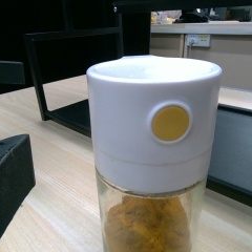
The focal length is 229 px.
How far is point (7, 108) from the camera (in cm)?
46.6
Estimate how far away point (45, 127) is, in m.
0.376
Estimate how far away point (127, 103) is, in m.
0.086
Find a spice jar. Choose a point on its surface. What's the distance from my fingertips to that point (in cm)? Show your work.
Where the fingertips would meet: at (139, 139), depth ≈ 11.2 cm
Spice jar: at (154, 157), depth ≈ 9.4 cm
Forward = object depth − fingertip depth = 9.4 − 11.2 = -1.8 cm
Right of the fingertips ≈ 0.5 cm
Down from the fingertips ≈ 0.7 cm
Distance = √(forward² + right² + down²) = √((-1.8)² + 0.5² + 0.7²) = 2.0 cm
